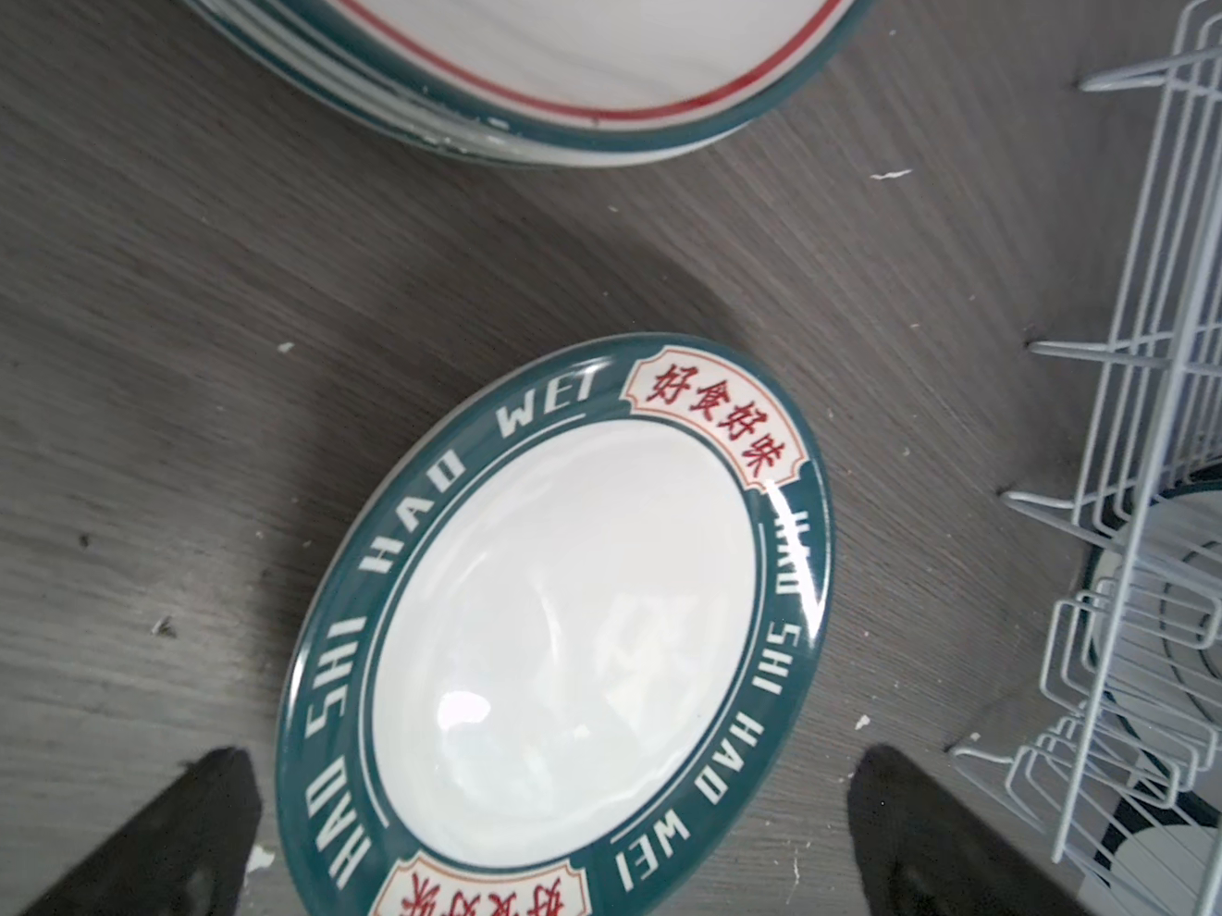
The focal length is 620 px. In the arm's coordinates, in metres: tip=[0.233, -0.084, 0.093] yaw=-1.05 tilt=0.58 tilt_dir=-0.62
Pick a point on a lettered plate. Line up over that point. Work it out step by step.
Lettered plate: pixel (556, 659)
Going straight down, the gripper lands at: (411, 616)
Gap right in the picture ≈ 0.042 m
Gap up in the picture ≈ -0.026 m
Picture right, in the arm's axes = (cos(yaw), sin(yaw)) = (cos(-1.05), sin(-1.05)) = (0.498, -0.867)
Picture up, in the arm's axes = (-sin(yaw), cos(yaw)) = (0.867, 0.498)
Move = gap right × picture right + gap up × picture up = 0.042 × (0.498, -0.867) + (-0.026) × (0.867, 0.498) = (-0.002, -0.049) m
New position = tip + move = (0.233, -0.084) + (-0.002, -0.049) = (0.231, -0.133) m
Distance to move = √((-0.002)² + (-0.049)²) = 0.049 m
Lined up before moving (within 0.02 m)? 0.049 ≥ 0.02, so no
